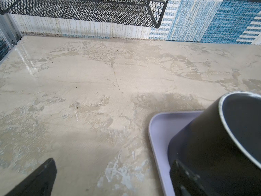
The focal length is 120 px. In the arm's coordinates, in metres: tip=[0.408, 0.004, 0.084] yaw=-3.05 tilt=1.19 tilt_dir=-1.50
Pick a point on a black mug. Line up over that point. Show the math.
Black mug: at (214, 142)
Spot straight below the gripper: (110, 181)
Offset right in the picture ~ 0.085 m
Offset up in the picture ~ 0.013 m
Picture right, in the arm's axes = (cos(yaw), sin(yaw)) = (cos(-3.05), sin(-3.05)) = (-0.996, -0.091)
Picture up, in the arm's axes = (-sin(yaw), cos(yaw)) = (0.091, -0.996)
Move = offset right * picture right + offset up * picture up = 0.085 * (-0.996, -0.091) + 0.013 * (0.091, -0.996) = (-0.083, -0.021) m
New position = tip + move = (0.408, 0.004) + (-0.083, -0.021) = (0.325, -0.017) m
Length of the move = sqrt((-0.083)**2 + (-0.021)**2) = 0.086 m
Lined up before moving (within 0.02 m)? 0.086 >= 0.02, so no
